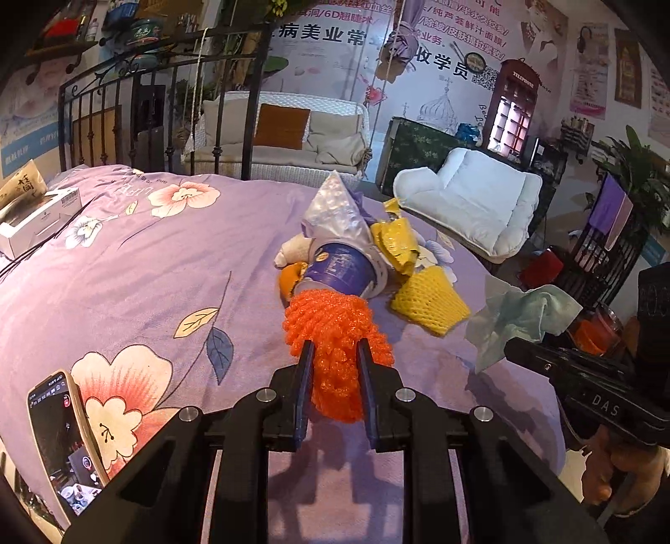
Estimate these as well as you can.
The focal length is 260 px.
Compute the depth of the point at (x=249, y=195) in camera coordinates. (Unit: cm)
About 44.5 centimeters.
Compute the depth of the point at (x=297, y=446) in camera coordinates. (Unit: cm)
About 6.7 centimeters.
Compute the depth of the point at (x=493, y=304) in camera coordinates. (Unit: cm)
About 17.9 centimeters.
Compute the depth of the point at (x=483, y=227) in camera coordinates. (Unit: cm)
About 108.9 centimeters.
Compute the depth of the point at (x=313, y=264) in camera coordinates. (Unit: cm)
About 25.0 centimeters.
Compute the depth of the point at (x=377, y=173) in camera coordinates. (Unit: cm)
About 234.2 centimeters.
